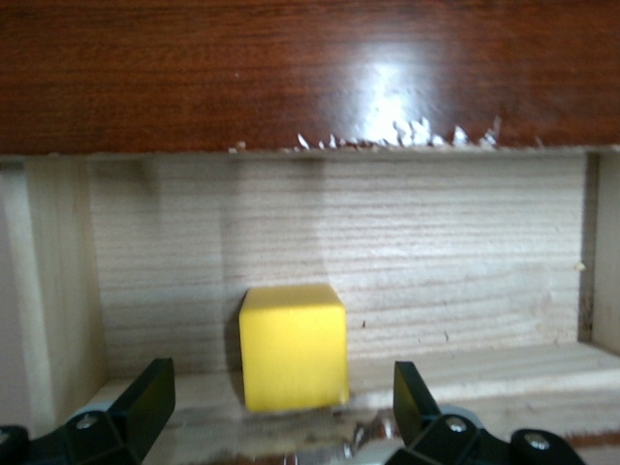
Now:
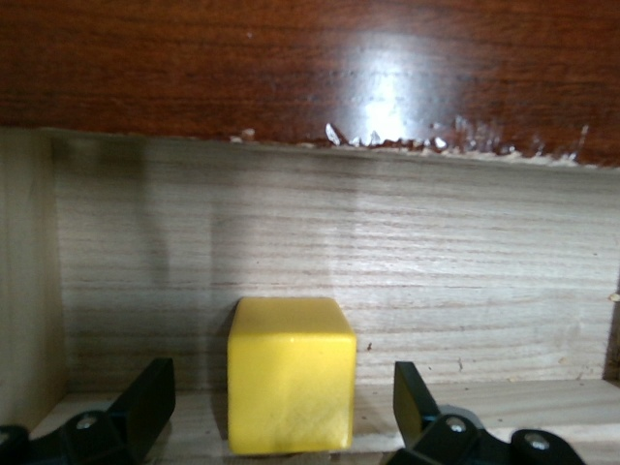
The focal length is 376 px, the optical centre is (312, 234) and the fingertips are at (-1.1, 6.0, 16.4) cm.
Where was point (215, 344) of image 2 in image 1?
[230, 330]
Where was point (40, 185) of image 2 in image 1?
[79, 204]
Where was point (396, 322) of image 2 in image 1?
[385, 300]
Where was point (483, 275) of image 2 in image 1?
[459, 255]
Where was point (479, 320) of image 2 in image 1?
[459, 294]
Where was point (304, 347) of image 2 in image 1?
[302, 318]
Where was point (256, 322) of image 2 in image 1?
[260, 301]
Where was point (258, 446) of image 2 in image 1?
[270, 404]
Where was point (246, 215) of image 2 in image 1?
[249, 217]
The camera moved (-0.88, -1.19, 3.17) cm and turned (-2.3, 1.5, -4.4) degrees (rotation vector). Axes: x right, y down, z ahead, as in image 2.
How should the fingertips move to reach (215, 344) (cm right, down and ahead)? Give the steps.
In image 1: (230, 330)
Lens distortion: small
Without the rotation = (230, 330) rotated by (2.3, -1.5, 4.4) degrees = (214, 308)
Shift in y = 308 - 344 = -36 px
Pixels from centre = 308 - 234 = 74 px
Depth = (focal length * move down - pixels from centre * move ahead) / shift = (376 * (-1.19) - 74 * 3.17) / (-36) = (-447.44 - 234.58) / (-36) = -682.02 / (-36) = 18.9 cm
Right of the camera = (x - centre x) * depth / focal length = (215 - 312) * 18.9 / 376 = -4.9 cm
Down from the camera = (y - centre y) * depth / focal length = (344 - 234) * 18.9 / 376 = 5.5 cm
Offset = (right, down, depth) - fingertips = (-4.9, 5.5, 18.9) - (-1.1, 6.0, 16.4) = (-3.8, -0.5, 2.5) cm
Between the fingers? no
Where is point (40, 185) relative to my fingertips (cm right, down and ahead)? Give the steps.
In image 1: (79, 204)
Lens distortion: small
Without the rotation = (79, 204) rotated by (2.3, -1.5, 4.4) degrees = (68, 170)
Shift in x = 68 - 40 = 28 px
Pixels from centre = 68 - 312 = -244 px
Depth = (focal length * move right - pixels from centre * move ahead) / shift = (376 * (-0.88) - (-244) * 3.17) / 28 = (-330.88 - (-773.48)) / 28 = 442.6 / 28 = 15.8 cm
Right of the camera: about -11.6 cm
Down from the camera: about -2.1 cm
Offset = (right, down, depth) - fingertips = (-11.6, -2.1, 15.8) - (-1.1, 6.0, 16.4) = (-10.5, -8.1, -0.6) cm
Between the fingers? no
